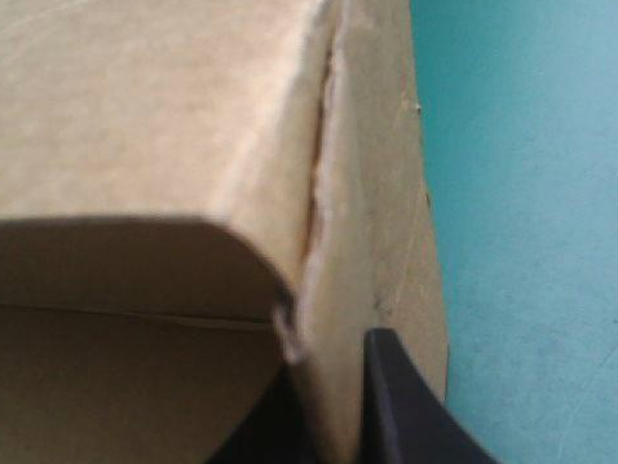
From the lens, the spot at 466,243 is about 11.3in away.
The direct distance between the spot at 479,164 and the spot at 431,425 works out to 9.3in.
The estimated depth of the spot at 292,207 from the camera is 3.2in.
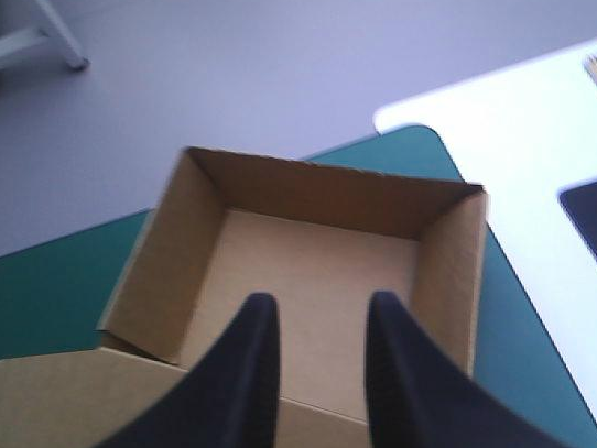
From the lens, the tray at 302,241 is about 21.9in away.
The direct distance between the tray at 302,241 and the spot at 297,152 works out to 5.3in.
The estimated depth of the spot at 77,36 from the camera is 32.3in.
